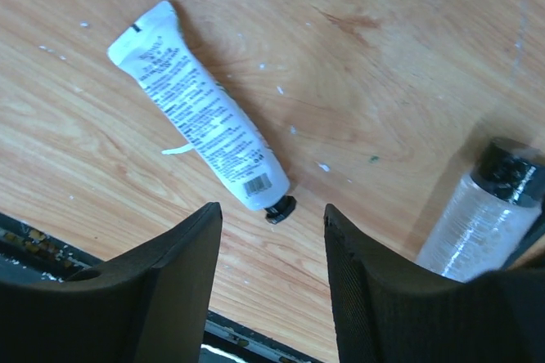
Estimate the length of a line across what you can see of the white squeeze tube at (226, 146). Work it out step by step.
Actual size ≈ 11.4 cm
Edge pixels: (134, 23), (281, 219)
Size in the image = √((281 - 134)² + (219 - 23)²) = 245 px
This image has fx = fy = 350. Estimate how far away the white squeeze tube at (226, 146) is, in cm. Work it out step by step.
Depth = focal length × actual size / size in the image = 350 × 11.4 / 245 = 16.3 cm
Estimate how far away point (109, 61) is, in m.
0.168
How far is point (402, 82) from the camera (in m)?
0.162
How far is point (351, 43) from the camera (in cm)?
15.6
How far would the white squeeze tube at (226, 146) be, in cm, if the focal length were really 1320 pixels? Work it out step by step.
Depth = focal length × actual size / size in the image = 1320 × 11.4 / 245 = 61.4 cm
